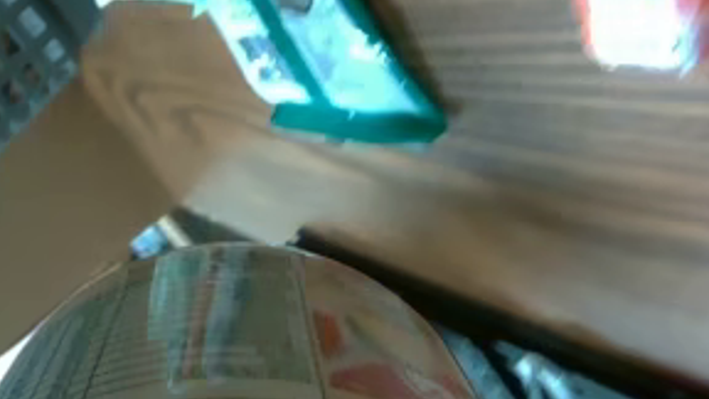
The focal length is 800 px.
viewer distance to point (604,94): 0.262 meters.
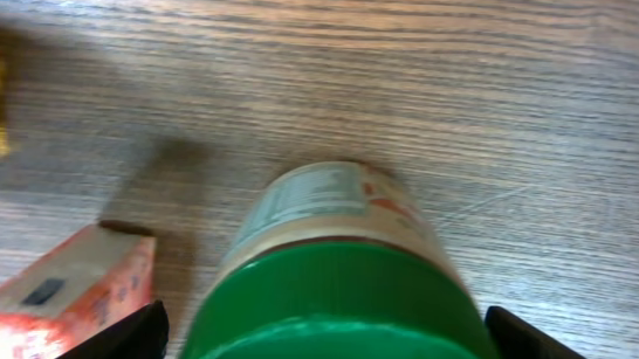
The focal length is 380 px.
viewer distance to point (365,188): 0.108 meters.
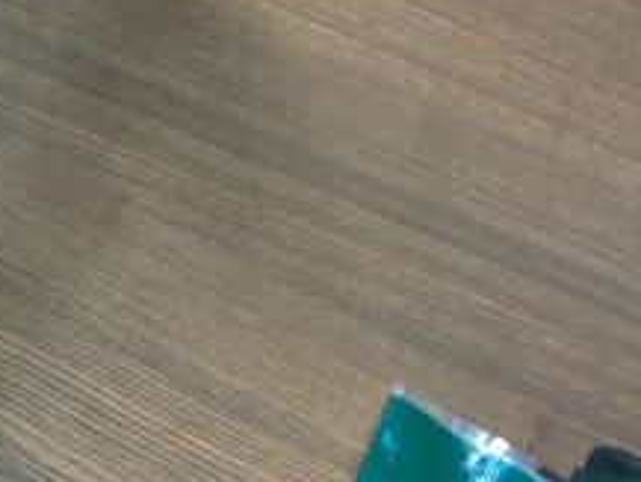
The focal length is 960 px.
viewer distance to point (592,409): 0.383 meters.
